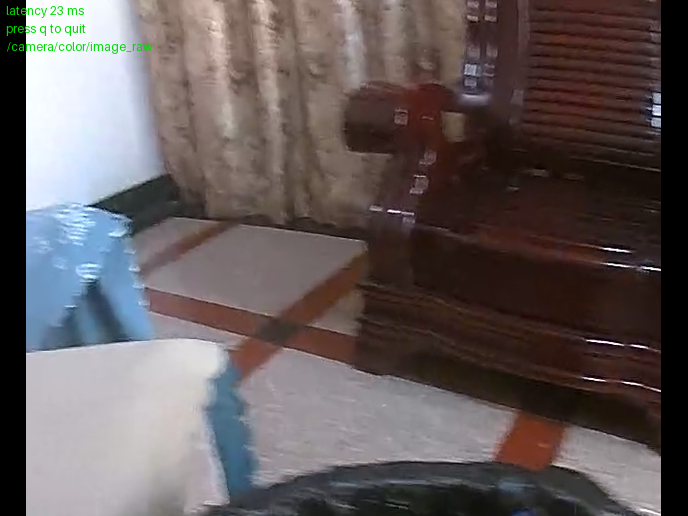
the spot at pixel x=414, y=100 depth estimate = 1.151 meters
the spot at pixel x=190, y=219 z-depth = 2.512 meters
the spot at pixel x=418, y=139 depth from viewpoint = 1.173 meters
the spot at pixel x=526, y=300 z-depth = 1.077 meters
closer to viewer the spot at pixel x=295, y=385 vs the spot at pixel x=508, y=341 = the spot at pixel x=508, y=341
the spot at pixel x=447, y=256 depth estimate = 1.148 meters
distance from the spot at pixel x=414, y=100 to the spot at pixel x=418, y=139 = 0.078 meters
